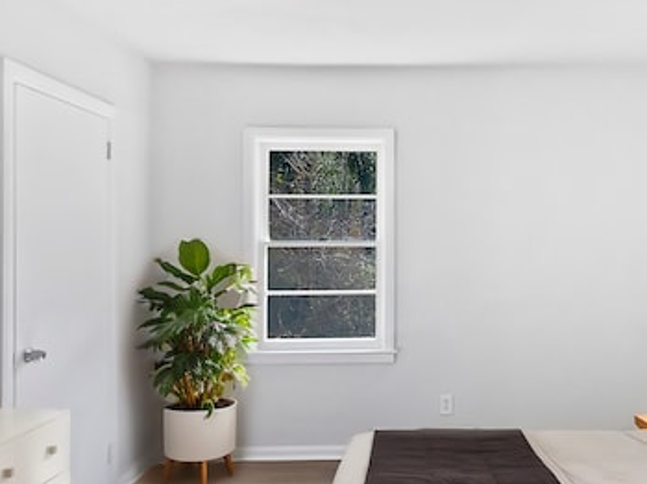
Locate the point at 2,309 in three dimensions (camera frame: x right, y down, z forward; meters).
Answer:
(-1.36, 0.29, 3.31)

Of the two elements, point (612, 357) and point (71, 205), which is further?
point (612, 357)

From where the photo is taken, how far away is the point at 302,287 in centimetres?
507

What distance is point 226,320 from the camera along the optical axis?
4.48 metres

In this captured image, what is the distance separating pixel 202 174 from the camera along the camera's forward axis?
198 inches

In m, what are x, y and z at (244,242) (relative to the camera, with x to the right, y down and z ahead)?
(-0.52, 0.01, 4.97)

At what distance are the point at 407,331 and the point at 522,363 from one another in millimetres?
820

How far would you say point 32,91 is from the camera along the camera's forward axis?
359 centimetres

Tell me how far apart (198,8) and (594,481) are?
9.72 ft

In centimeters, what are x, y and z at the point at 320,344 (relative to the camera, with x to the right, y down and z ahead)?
(-1, 71, 500)

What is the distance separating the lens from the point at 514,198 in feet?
15.8

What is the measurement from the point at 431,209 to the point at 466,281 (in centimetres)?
55

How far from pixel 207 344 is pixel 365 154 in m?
1.68

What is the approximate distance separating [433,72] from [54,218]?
2573 millimetres

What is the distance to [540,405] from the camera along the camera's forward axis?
15.6 ft

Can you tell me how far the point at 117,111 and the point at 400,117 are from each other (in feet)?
5.88

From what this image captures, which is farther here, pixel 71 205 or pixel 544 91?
pixel 544 91

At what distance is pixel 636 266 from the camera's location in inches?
184

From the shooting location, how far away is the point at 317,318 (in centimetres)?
506

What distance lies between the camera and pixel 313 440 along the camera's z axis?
16.2 feet

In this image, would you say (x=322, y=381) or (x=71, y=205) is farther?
(x=322, y=381)
